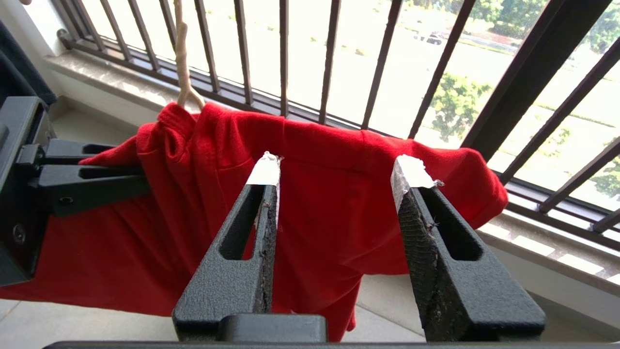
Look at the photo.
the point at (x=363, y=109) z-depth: 89.8 cm
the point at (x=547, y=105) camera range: 69.8 cm
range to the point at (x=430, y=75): 76.0 cm
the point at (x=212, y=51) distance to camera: 92.9 cm
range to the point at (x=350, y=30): 75.6 cm
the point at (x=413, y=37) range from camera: 71.9 cm
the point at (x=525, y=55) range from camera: 62.3 cm
